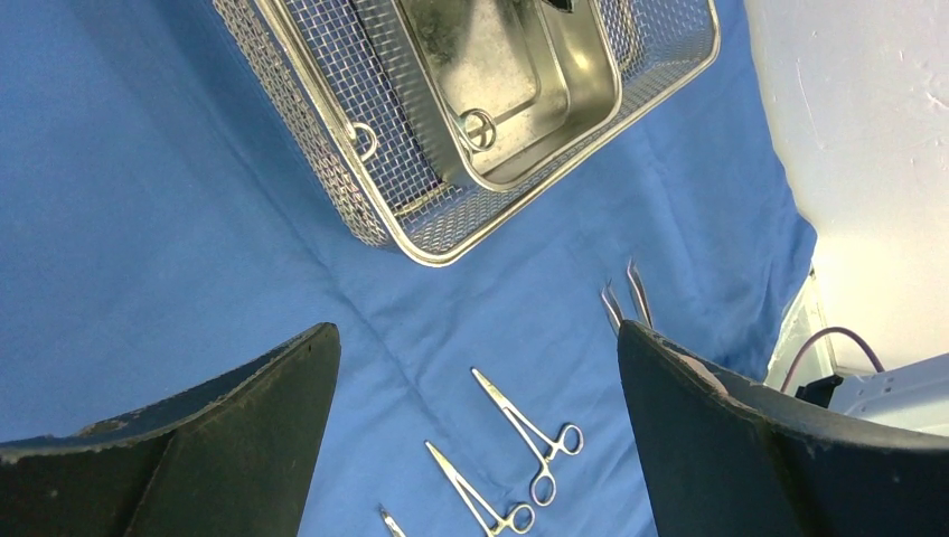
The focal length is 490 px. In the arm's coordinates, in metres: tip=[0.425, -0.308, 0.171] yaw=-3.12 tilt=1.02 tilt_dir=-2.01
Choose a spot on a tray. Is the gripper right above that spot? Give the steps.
Tray: at (499, 66)
Where the gripper would land: (318, 301)
Gap right in the image: about 0.124 m
Gap up in the image: about 0.158 m
Image right, in the arm's axes = (cos(yaw), sin(yaw)) = (cos(-3.12), sin(-3.12)) = (-1.000, -0.022)
Image up, in the arm's axes = (-sin(yaw), cos(yaw)) = (0.022, -1.000)
Move = gap right * image right + gap up * image up = 0.124 * (-1.000, -0.022) + 0.158 * (0.022, -1.000) = (-0.121, -0.161) m
New position = tip + move = (0.425, -0.308) + (-0.121, -0.161) = (0.304, -0.469) m
Distance to move = sqrt((-0.121)^2 + (-0.161)^2) = 0.201 m
Lined up (within 0.02 m)? 0.201 >= 0.02, so no
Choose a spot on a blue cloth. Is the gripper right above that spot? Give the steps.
Blue cloth: at (182, 254)
Where the gripper would land: (318, 301)
Gap right in the image: about -0.065 m
Gap up in the image: about 0.025 m
Image right, in the arm's axes = (cos(yaw), sin(yaw)) = (cos(-3.12), sin(-3.12)) = (-1.000, -0.022)
Image up, in the arm's axes = (-sin(yaw), cos(yaw)) = (0.022, -1.000)
Move = gap right * image right + gap up * image up = -0.065 * (-1.000, -0.022) + 0.025 * (0.022, -1.000) = (0.066, -0.024) m
New position = tip + move = (0.425, -0.308) + (0.066, -0.024) = (0.491, -0.332) m
Distance to move = sqrt(0.066^2 + (-0.024)^2) = 0.070 m
Lined up (within 0.02 m)? 0.070 >= 0.02, so no
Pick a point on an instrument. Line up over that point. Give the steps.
Instrument: at (558, 446)
Where the gripper would land: (318, 301)
Gap right in the image: about 0.197 m
Gap up in the image: about -0.130 m
Image right, in the arm's axes = (cos(yaw), sin(yaw)) = (cos(-3.12), sin(-3.12)) = (-1.000, -0.022)
Image up, in the arm's axes = (-sin(yaw), cos(yaw)) = (0.022, -1.000)
Move = gap right * image right + gap up * image up = 0.197 * (-1.000, -0.022) + (-0.130) * (0.022, -1.000) = (-0.200, 0.126) m
New position = tip + move = (0.425, -0.308) + (-0.200, 0.126) = (0.225, -0.182) m
Distance to move = sqrt((-0.200)^2 + 0.126^2) = 0.236 m
Lined up already (within 0.02 m)? 0.236 >= 0.02, so no
